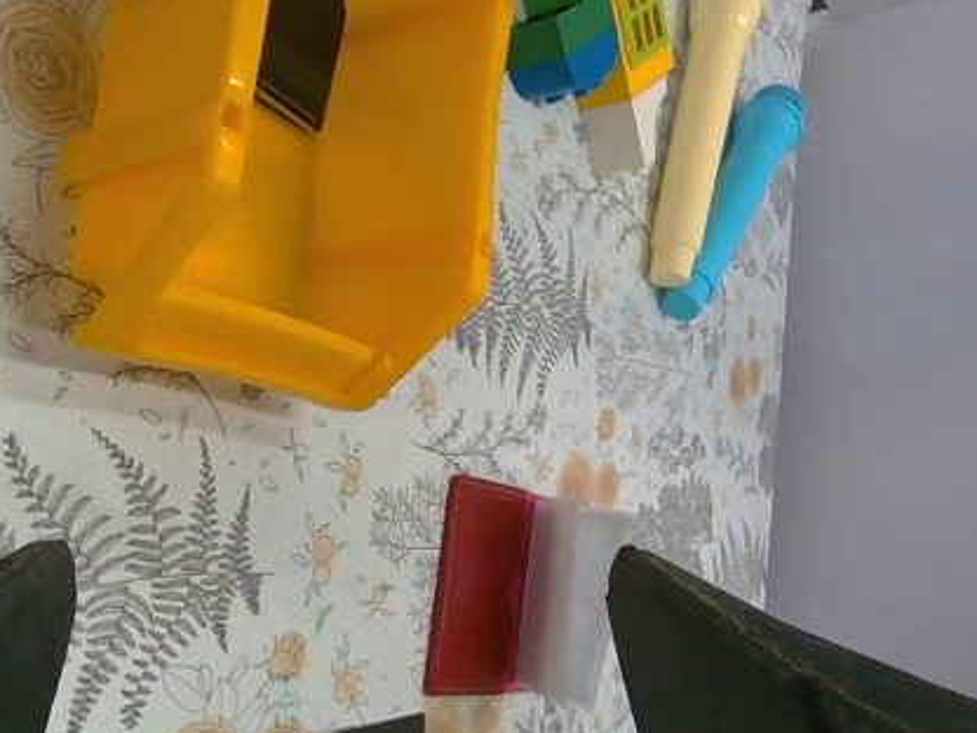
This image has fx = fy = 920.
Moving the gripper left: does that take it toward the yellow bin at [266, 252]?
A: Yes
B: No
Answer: A
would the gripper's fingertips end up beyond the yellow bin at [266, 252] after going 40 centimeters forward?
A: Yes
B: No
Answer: A
